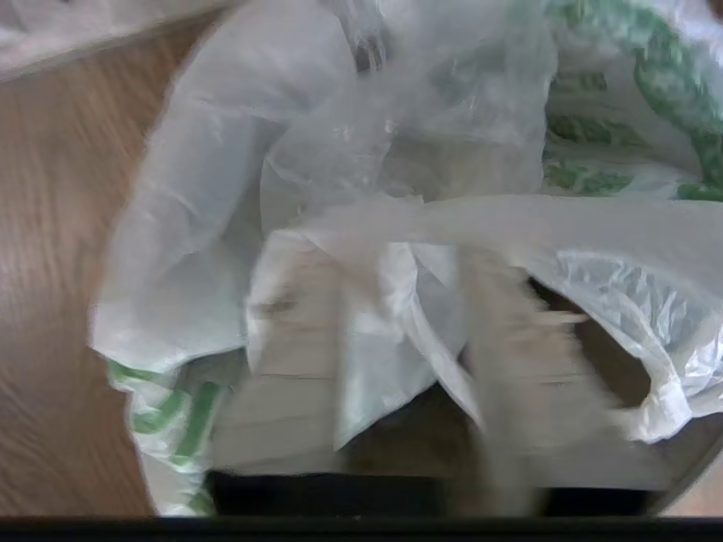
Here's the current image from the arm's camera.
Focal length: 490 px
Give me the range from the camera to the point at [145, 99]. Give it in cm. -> Approximately 38.7 cm.
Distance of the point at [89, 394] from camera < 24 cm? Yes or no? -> No
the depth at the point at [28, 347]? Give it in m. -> 0.422 m.
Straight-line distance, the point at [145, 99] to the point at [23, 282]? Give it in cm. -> Around 18.6 cm.
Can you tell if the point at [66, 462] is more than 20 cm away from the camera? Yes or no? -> Yes
